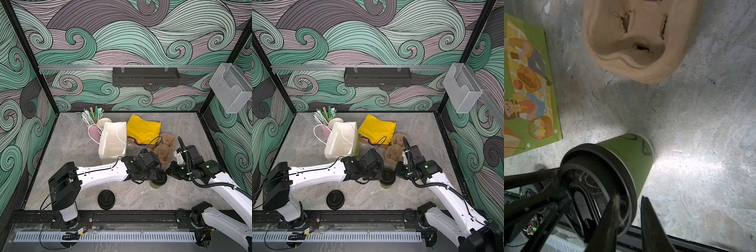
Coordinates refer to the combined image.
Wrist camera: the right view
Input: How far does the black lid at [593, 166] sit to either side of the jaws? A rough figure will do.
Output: left by 3cm
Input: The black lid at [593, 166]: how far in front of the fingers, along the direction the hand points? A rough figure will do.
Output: about 3cm
